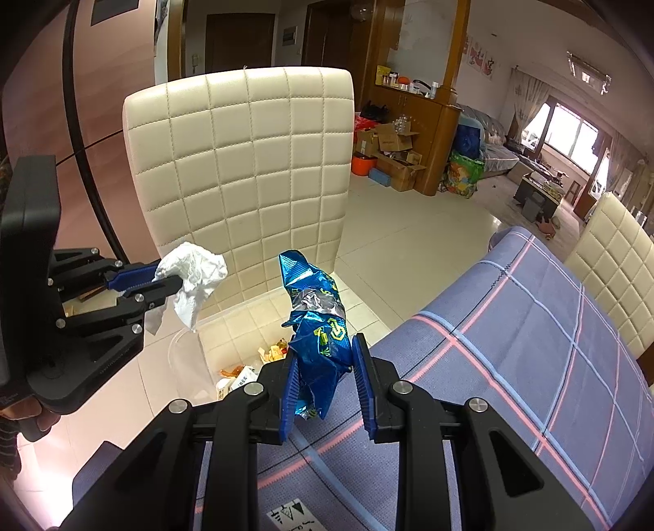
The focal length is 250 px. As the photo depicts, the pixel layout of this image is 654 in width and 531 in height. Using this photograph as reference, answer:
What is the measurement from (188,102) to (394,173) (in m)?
2.003

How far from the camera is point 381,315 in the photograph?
116.2cm

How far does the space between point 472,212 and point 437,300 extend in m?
2.219

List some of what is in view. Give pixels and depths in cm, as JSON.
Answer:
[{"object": "blue plaid cloth", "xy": [531, 327], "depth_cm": 23.0}, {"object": "crinkled blue foil wrapper", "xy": [315, 311], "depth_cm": 11.8}, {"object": "cream quilted chair", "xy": [245, 163], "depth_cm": 35.4}]

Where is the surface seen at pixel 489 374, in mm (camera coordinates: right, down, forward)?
(153, 92, 189)

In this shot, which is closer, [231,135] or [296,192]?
[231,135]

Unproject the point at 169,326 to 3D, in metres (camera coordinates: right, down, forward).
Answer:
(-0.727, 0.226, 0.984)

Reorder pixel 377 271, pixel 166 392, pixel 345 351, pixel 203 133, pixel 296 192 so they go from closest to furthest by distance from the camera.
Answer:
pixel 345 351 < pixel 203 133 < pixel 296 192 < pixel 166 392 < pixel 377 271

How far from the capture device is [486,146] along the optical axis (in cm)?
284.1

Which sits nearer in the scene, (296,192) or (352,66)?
(296,192)

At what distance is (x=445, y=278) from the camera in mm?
1370

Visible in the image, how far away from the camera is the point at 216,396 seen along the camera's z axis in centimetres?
40.1

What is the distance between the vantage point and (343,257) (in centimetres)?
140.3

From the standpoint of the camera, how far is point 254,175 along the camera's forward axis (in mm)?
375

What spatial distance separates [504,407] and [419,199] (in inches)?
82.19

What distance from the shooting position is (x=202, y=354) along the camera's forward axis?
0.455 m

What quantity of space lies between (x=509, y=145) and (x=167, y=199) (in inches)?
228.10

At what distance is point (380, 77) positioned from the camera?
1.785 m
